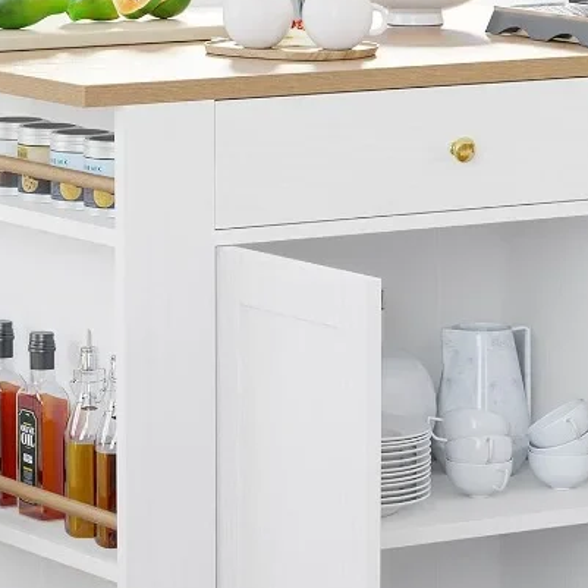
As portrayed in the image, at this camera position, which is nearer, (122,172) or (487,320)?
(122,172)

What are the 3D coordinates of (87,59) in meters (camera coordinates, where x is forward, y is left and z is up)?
(4.60, 0.26, 0.29)

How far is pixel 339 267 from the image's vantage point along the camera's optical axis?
4.96m

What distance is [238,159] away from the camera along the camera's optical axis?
14.0 feet

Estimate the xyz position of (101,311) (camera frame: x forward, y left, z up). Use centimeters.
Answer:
(468, 24, -2)

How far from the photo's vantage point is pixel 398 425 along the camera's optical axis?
4.84 meters

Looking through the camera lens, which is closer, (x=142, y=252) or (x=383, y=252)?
(x=142, y=252)

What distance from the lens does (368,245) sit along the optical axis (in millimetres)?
4974

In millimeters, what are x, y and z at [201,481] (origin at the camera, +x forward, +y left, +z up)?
(4337, 109, -221)

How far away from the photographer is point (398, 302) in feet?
16.6

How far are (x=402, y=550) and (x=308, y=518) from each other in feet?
2.97

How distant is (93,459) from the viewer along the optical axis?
448 cm

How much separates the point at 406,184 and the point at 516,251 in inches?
27.7

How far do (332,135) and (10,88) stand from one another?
15.3 inches

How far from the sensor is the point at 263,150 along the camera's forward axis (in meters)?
4.30

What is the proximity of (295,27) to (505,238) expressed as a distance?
0.42 metres

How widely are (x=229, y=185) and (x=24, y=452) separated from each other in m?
0.57

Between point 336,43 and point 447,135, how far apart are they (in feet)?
0.62

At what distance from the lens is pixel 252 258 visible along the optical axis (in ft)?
13.9

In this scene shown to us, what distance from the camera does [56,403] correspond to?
4.61 meters

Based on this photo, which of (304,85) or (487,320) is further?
(487,320)
